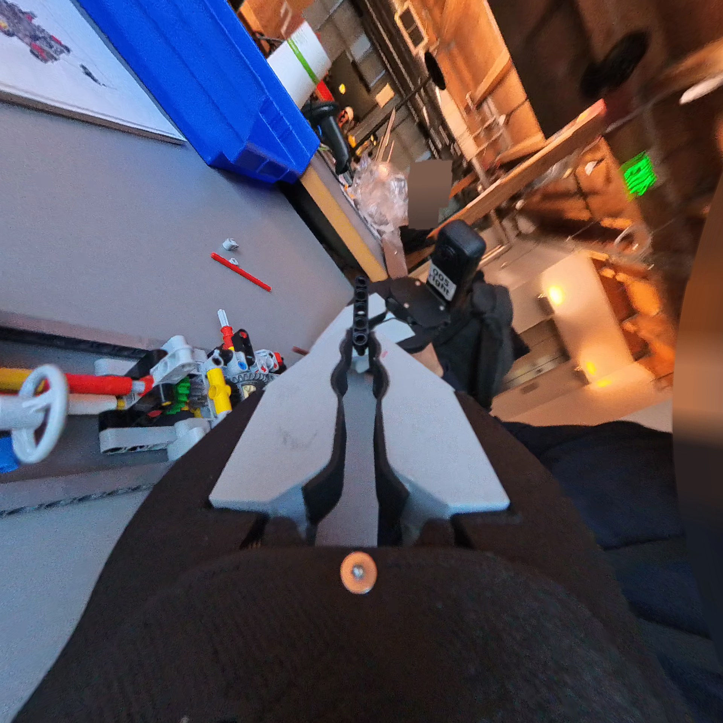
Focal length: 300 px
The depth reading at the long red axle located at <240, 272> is 27.2 cm.
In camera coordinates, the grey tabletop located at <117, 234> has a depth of 18.4 cm.
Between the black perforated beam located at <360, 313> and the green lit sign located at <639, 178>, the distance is 447.1 cm.
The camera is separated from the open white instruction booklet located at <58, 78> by 20.8 cm.
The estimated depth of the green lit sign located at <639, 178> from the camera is 308.1 cm.
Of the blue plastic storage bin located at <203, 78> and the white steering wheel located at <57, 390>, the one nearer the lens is the white steering wheel.
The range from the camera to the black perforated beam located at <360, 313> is 14.6 cm.
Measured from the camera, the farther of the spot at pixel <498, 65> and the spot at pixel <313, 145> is the spot at pixel <498, 65>.
